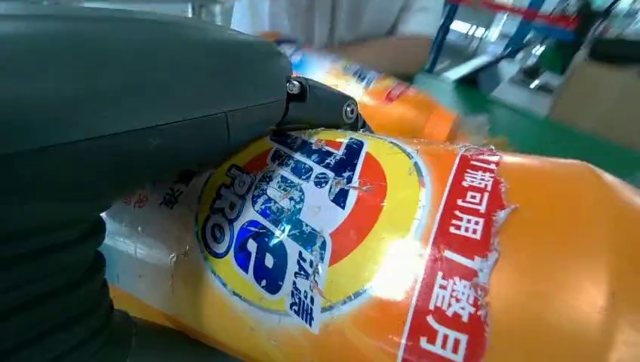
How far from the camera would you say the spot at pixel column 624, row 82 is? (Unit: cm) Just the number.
53.1
